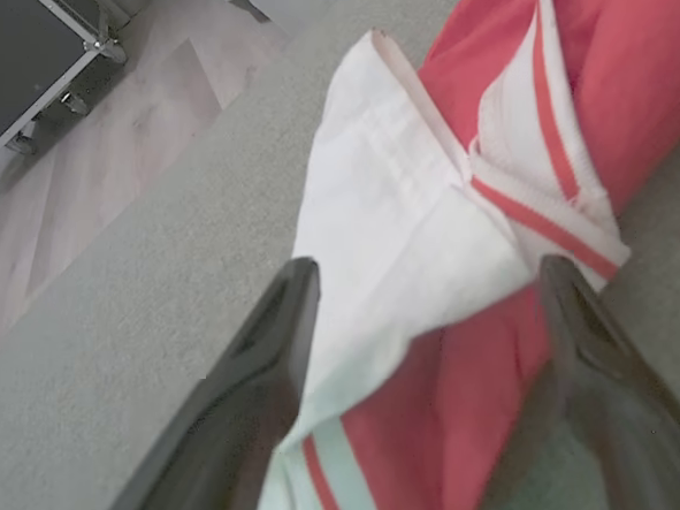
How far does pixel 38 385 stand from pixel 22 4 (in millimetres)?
2345

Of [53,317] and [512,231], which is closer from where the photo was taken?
[512,231]

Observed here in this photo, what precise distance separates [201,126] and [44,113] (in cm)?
167.9

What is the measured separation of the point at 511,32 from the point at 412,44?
0.063 meters

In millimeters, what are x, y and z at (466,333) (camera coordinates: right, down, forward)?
(25, 15, 110)

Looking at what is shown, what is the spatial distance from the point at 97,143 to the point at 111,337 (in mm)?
1987

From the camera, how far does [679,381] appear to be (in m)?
0.106

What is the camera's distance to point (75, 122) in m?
2.498

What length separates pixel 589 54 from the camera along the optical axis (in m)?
0.118

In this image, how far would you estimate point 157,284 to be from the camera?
0.888 feet

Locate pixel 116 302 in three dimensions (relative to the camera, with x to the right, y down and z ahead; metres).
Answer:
(-0.107, 0.022, 0.293)

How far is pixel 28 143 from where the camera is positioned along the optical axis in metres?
2.658

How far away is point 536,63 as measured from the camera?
12.3cm

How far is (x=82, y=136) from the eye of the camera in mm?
2276

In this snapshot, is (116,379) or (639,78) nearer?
(639,78)

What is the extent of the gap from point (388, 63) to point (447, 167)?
0.043 meters

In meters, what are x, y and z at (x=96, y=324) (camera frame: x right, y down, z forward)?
(-0.117, 0.033, 0.296)

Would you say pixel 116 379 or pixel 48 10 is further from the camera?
pixel 48 10

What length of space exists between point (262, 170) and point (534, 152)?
16.7cm

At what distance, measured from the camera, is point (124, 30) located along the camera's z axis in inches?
121.76

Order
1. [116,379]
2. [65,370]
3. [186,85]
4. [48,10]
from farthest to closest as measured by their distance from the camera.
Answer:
[48,10] > [186,85] > [65,370] > [116,379]

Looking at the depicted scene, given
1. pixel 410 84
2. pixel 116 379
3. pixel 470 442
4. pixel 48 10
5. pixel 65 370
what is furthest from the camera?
pixel 48 10

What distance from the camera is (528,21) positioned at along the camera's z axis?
17.8cm
